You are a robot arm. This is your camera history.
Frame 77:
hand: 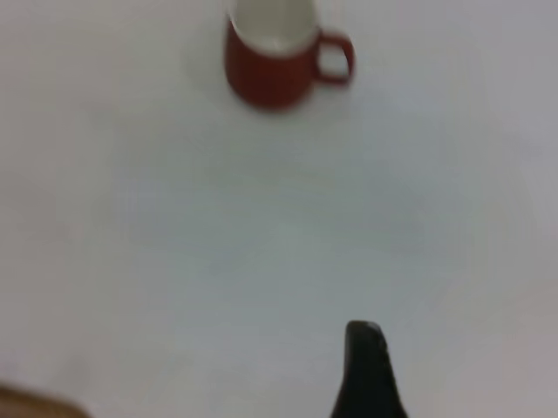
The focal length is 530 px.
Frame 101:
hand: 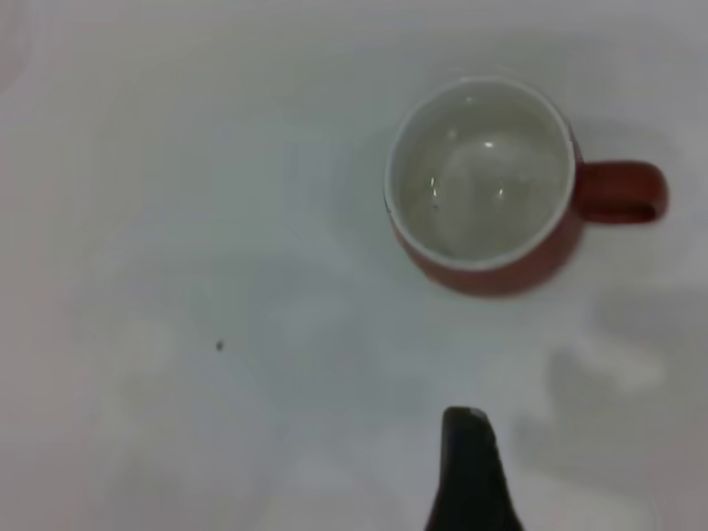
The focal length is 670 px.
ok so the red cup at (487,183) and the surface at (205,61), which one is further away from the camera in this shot The surface at (205,61) is farther.
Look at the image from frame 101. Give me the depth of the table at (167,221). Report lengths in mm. About 400 millimetres from the camera.
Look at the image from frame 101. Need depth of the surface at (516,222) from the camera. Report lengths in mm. Depth: 339 millimetres.
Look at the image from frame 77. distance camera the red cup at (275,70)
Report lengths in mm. About 452 millimetres from the camera.
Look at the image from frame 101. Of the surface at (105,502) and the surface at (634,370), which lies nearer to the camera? The surface at (634,370) is in front.
